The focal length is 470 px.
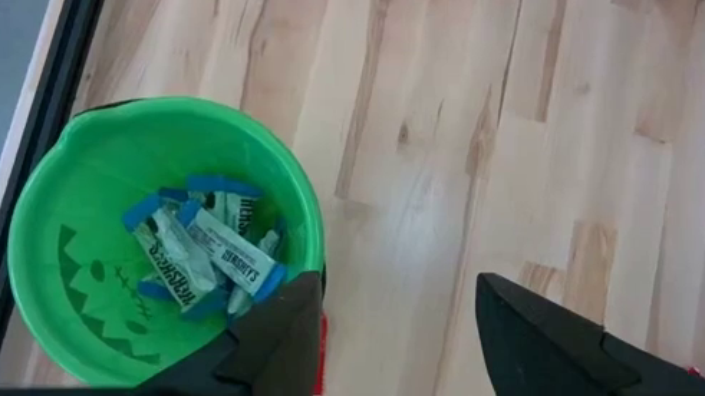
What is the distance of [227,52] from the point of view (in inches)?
15.98

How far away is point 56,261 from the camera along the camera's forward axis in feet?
0.89

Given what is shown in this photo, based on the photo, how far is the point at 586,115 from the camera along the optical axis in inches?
17.02

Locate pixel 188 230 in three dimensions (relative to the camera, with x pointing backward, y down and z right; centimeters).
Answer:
(-34.1, 2.4, -12.0)

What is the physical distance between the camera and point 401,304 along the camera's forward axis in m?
0.40

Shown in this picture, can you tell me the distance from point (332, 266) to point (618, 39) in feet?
1.14

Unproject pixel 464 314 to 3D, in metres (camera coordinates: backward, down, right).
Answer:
(-0.401, 0.102, 0.098)

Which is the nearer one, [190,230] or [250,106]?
[190,230]

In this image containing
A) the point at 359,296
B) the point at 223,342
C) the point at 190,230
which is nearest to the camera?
the point at 223,342

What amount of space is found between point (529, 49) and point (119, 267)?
39.5 centimetres

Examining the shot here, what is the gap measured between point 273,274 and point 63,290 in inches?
5.12

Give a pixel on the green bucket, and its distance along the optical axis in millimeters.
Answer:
(69, 236), 283 millimeters

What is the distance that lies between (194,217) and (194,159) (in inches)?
1.70

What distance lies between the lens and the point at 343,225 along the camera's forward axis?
0.40 m

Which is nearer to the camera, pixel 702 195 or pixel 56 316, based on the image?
pixel 56 316

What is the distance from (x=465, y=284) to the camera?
0.40 meters

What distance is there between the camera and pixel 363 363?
388 millimetres

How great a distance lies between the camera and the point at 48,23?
1.261 feet
